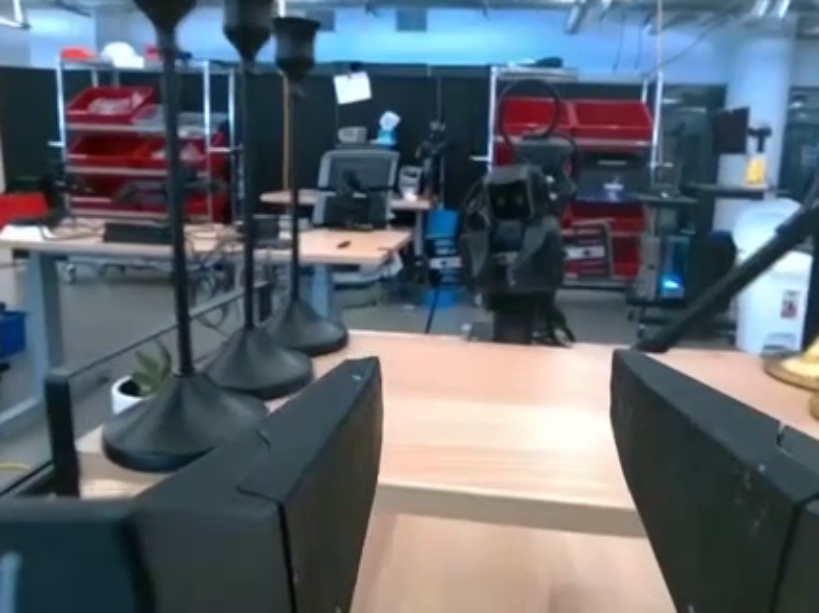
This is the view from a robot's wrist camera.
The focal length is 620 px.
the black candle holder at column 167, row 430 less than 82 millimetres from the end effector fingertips No.
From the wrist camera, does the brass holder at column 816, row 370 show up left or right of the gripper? Right.
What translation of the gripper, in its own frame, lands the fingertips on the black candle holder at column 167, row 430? Left by 121 millimetres, down by 88 millimetres and forward by 114 millimetres.
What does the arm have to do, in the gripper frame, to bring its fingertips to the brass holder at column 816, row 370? Right by 201 millimetres, down by 117 millimetres and forward by 217 millimetres.
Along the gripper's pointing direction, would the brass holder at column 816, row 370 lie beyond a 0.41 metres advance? No.
